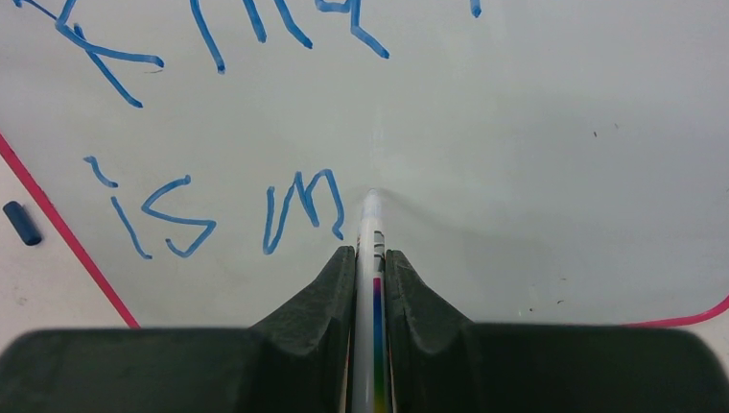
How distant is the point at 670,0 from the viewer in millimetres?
149

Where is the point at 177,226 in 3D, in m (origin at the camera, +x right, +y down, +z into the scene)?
(-0.095, 0.010, 0.214)

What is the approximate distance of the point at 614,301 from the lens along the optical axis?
0.738 feet

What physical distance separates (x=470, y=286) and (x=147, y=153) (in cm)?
17.4

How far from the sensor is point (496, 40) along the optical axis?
0.524 feet

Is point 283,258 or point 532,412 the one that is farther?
point 283,258

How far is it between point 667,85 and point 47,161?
0.905 feet

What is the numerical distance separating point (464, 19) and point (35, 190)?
216 mm

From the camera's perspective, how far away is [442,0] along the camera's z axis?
0.15m

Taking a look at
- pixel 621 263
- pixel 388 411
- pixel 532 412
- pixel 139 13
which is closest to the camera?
pixel 532 412

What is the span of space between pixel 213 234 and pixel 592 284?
203 millimetres

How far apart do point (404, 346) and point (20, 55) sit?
0.20m

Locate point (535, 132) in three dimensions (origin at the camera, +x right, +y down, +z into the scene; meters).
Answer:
(0.074, -0.032, 0.178)

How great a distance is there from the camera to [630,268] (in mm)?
213

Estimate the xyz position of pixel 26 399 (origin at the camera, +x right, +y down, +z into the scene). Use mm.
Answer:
(-24, 14, 30)

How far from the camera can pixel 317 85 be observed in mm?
173

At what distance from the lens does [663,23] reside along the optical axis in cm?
15.3

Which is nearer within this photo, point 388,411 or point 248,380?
point 248,380

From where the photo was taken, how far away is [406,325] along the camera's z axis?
7.9 cm

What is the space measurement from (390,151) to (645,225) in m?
0.13

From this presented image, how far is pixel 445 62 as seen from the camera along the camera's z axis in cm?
16.5

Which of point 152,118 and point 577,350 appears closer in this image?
point 577,350

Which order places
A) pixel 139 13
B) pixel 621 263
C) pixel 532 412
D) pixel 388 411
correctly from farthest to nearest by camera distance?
pixel 621 263 > pixel 139 13 > pixel 388 411 > pixel 532 412
